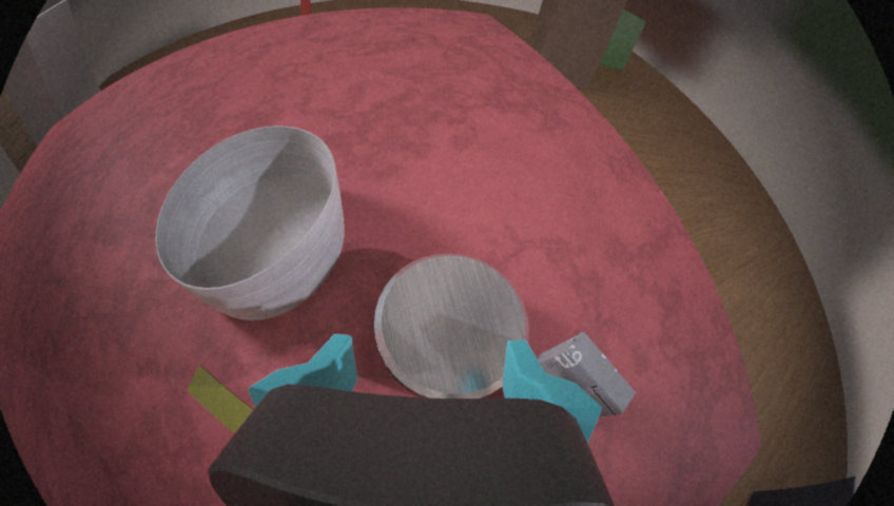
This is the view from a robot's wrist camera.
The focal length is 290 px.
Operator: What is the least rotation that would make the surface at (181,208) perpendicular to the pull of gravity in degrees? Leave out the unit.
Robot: 89
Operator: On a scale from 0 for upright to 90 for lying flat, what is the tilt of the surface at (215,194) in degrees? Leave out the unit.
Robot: 3
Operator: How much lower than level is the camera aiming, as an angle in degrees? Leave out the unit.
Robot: 58
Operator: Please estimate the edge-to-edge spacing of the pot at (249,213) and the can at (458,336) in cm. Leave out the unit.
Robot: 4.4
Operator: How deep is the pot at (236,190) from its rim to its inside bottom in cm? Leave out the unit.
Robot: 5.2
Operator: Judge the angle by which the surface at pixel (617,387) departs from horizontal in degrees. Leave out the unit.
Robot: 0
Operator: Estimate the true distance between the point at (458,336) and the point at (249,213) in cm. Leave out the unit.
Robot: 19.0
